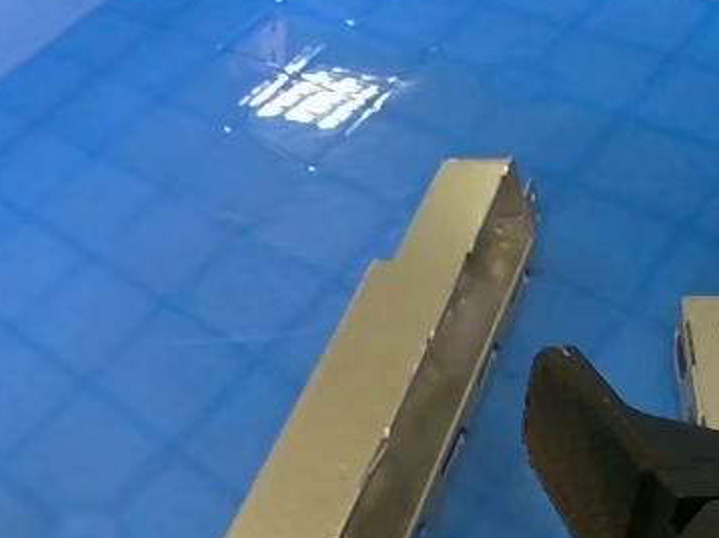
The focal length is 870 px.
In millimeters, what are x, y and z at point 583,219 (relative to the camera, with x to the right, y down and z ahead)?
(57, -13, 245)

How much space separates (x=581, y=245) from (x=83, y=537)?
0.476 ft

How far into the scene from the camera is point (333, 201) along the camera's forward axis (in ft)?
0.84

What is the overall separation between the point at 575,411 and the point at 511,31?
0.18 meters

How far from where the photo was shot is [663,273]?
23.2 centimetres

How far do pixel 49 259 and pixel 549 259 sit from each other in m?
0.14

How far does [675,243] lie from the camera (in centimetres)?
23.8

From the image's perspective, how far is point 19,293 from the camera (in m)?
0.24

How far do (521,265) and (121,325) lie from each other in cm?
10.4

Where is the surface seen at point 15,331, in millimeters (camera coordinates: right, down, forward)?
(-95, 17, 230)

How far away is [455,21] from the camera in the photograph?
307 millimetres

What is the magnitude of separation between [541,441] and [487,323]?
5.7 centimetres

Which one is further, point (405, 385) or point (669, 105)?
point (669, 105)

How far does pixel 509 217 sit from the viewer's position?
0.22 m

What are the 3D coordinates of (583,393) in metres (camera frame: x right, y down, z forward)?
(0.034, 0.020, 0.145)

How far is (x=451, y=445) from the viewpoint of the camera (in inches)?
7.71

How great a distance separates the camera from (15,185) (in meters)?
0.27

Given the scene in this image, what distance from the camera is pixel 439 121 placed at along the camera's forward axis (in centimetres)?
27.4

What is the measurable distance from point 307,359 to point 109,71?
147 millimetres

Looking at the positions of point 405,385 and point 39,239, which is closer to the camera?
point 405,385
